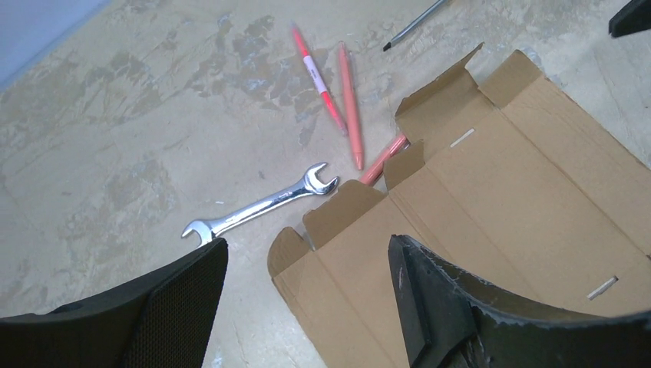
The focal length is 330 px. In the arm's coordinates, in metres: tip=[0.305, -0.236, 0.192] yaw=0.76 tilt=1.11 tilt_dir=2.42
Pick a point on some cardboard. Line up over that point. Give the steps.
Cardboard: at (518, 195)
Spot straight below the gripper: (354, 259)
Error right in the image: about 0.155 m
Error up in the image: about 0.057 m
Image right, in the arm's axes = (cos(yaw), sin(yaw)) = (cos(0.76), sin(0.76)) = (0.725, 0.689)
Image up, in the arm's axes = (-sin(yaw), cos(yaw)) = (-0.689, 0.725)
Move = error right * image right + error up * image up = 0.155 * (0.725, 0.689) + 0.057 * (-0.689, 0.725) = (0.073, 0.148) m
Target = tip + move = (0.305, -0.236) + (0.073, 0.148) = (0.378, -0.088) m
Length of the move = sqrt(0.073^2 + 0.148^2) = 0.165 m
Lined up before the move (within 0.02 m)? 0.165 >= 0.02, so no
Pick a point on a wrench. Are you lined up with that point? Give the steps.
Wrench: at (209, 228)
Spot straight below the gripper: (354, 259)
Error right in the image: about -0.150 m
Error up in the image: about 0.032 m
Image right, in the arm's axes = (cos(yaw), sin(yaw)) = (cos(0.76), sin(0.76)) = (0.725, 0.689)
Image up, in the arm's axes = (-sin(yaw), cos(yaw)) = (-0.689, 0.725)
Move = error right * image right + error up * image up = -0.150 * (0.725, 0.689) + 0.032 * (-0.689, 0.725) = (-0.131, -0.080) m
Target = tip + move = (0.305, -0.236) + (-0.131, -0.080) = (0.174, -0.316) m
Length of the move = sqrt((-0.131)^2 + (-0.080)^2) = 0.153 m
Lined up (within 0.02 m)? 0.153 >= 0.02, so no
